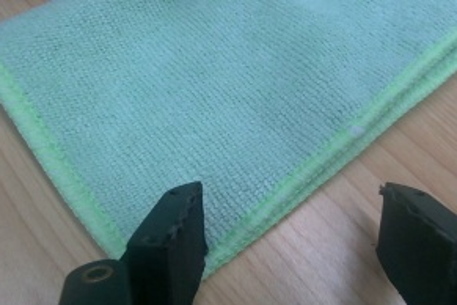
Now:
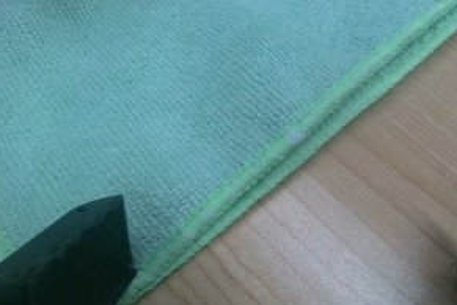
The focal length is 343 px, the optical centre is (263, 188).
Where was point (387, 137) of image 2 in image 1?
[428, 130]
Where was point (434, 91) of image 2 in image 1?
out of view
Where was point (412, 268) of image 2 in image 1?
hidden
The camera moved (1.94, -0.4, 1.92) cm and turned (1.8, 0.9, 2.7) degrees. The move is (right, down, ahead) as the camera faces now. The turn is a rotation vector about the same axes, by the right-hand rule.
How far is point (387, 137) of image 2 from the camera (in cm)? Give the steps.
Match in image 1: (428, 130)
Lens distortion: small
Corrected for the turn = (428, 130) rotated by (-1.8, -0.9, -2.7) degrees = (418, 134)
Shift in x = 418 - 387 = 31 px
Pixels from centre = 418 - 263 = 155 px
Depth = (focal length * move right - pixels from centre * move ahead) / shift = (343 * 1.94 - 155 * 1.92) / 31 = (665.42 - 297.6) / 31 = 367.82 / 31 = 11.9 cm
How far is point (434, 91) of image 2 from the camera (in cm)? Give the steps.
Match in image 1: out of view, so can't triangulate
Estimated depth: about 12.3 cm
